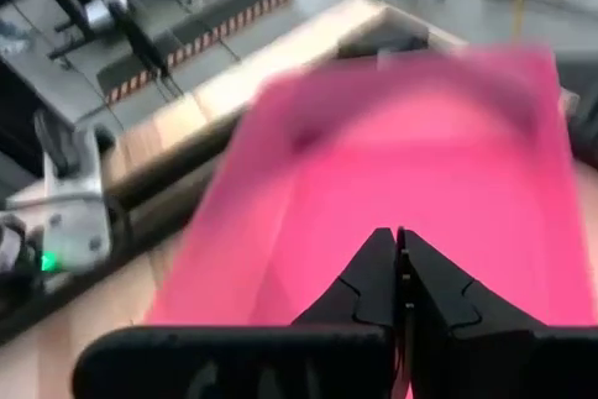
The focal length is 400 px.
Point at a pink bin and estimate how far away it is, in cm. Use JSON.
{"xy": [425, 177], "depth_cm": 27.3}
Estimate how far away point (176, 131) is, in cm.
39.3
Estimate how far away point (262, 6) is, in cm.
252.5
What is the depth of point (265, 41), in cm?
225.3
